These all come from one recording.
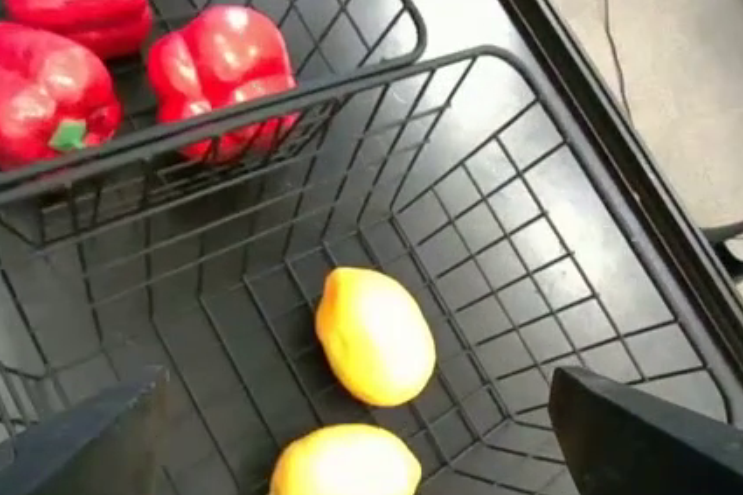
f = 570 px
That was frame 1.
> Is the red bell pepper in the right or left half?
left
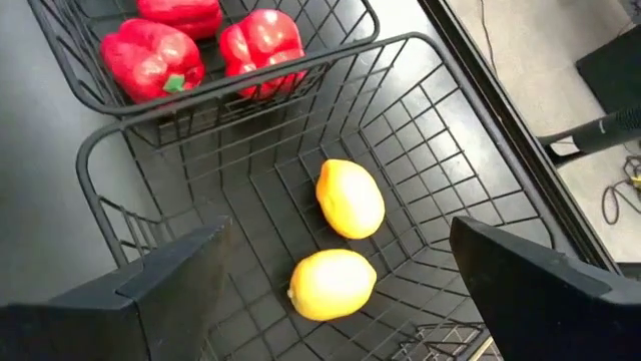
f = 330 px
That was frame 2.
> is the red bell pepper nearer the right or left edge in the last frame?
left
